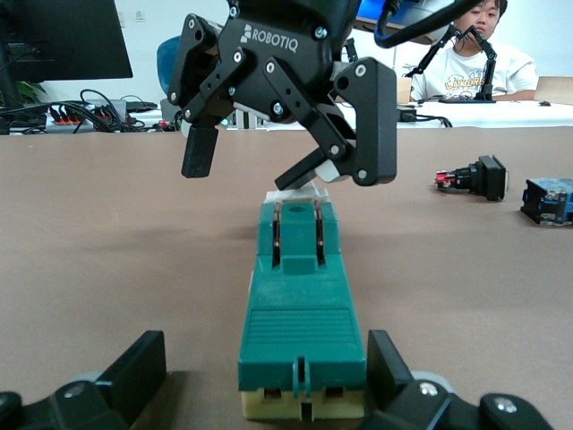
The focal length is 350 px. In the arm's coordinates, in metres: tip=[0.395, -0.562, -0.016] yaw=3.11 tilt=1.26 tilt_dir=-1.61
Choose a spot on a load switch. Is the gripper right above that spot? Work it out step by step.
Load switch: at (300, 313)
Where the gripper would land: (267, 350)
Gap right in the picture ≈ 0.015 m
Gap up in the picture ≈ -0.016 m, ignoring height (the point only appears above the landing spot because of the viewpoint)
Picture right, in the arm's axes = (cos(yaw), sin(yaw)) = (cos(3.11), sin(3.11)) = (-1.000, 0.032)
Picture up, in the arm's axes = (-sin(yaw), cos(yaw)) = (-0.032, -1.000)
Move = gap right · picture right + gap up · picture up = 0.015 · (-1.000, 0.032) + (-0.016) · (-0.032, -1.000) = (-0.014, 0.016) m
Goal = tip + move = (0.395, -0.562) + (-0.014, 0.016) = (0.381, -0.546) m
Length of the move = √((-0.014)² + 0.016²) = 0.021 m
Lined up (within 0.02 m)? 0.021 ≥ 0.02, so no
